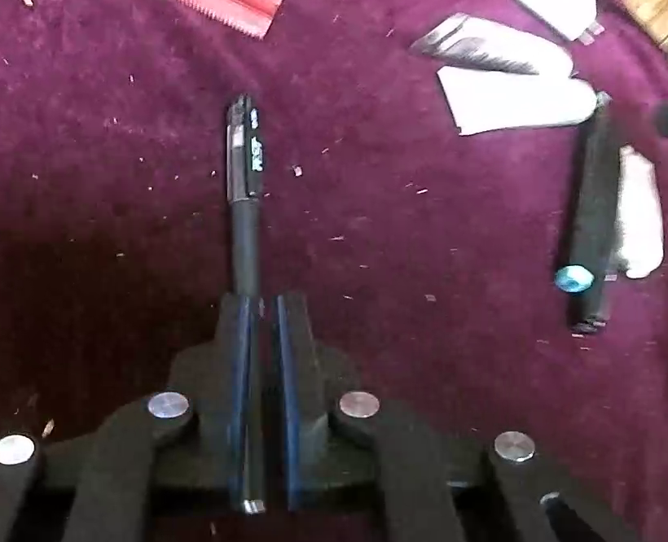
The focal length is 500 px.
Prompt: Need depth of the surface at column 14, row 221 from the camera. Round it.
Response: 5 in

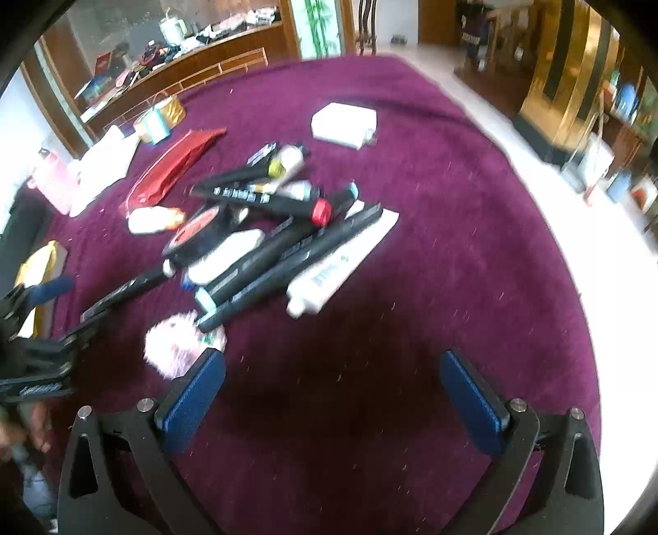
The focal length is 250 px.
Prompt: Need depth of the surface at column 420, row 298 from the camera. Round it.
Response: 6 in

